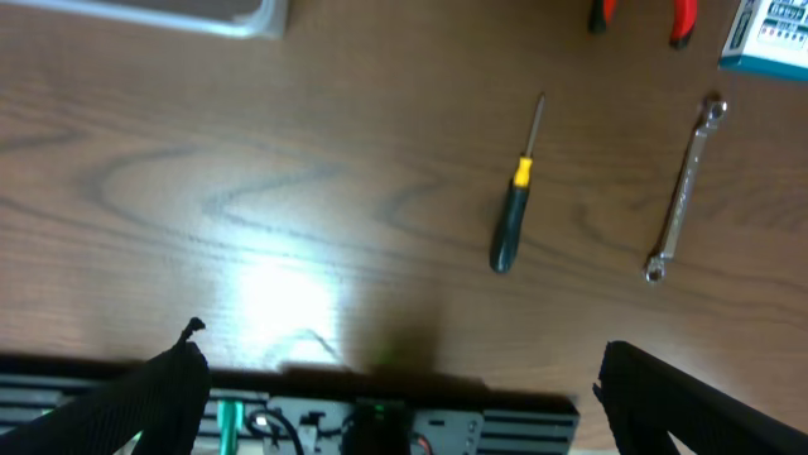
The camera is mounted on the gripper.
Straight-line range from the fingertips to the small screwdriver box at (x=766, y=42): 15.7 inches.
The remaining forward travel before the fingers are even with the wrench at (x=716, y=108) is 11.1 inches.
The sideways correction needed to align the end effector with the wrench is 10.4 inches to the right.
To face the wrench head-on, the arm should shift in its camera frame up.
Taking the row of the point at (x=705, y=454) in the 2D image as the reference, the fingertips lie above it.
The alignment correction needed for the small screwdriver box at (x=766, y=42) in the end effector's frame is 11.0 inches to the right and 2.7 inches up.
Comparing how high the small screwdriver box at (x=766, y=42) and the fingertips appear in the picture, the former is higher.
